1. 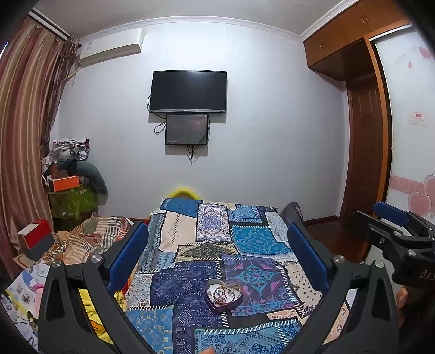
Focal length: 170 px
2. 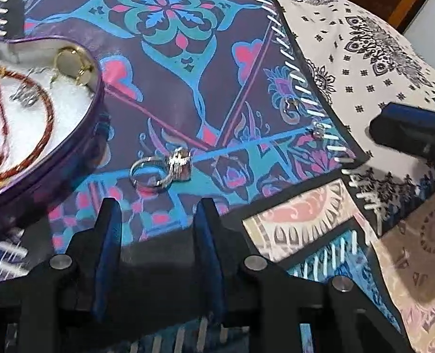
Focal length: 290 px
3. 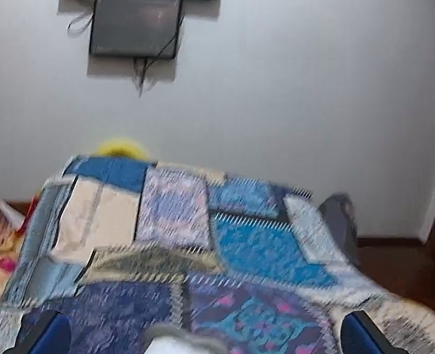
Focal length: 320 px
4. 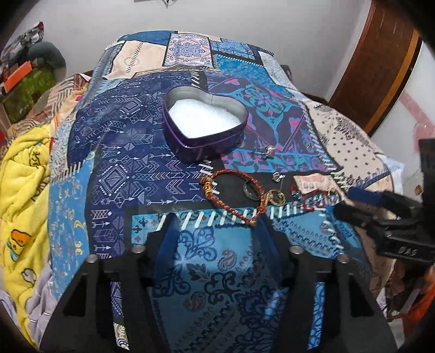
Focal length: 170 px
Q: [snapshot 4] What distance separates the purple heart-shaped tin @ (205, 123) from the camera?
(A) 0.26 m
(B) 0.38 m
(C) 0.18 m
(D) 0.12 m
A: (C)
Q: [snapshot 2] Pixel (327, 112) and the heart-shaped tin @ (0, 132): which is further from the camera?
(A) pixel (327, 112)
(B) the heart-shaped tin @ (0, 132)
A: (A)
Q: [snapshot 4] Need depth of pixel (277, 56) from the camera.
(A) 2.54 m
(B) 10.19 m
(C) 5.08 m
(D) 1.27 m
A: (D)
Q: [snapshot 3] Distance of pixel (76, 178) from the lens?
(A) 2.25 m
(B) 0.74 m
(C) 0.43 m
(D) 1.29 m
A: (B)
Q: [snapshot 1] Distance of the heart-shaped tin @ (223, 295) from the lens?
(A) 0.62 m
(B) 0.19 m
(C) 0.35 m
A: (C)
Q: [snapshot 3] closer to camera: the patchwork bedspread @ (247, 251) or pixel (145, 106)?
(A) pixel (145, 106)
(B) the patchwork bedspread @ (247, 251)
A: (B)
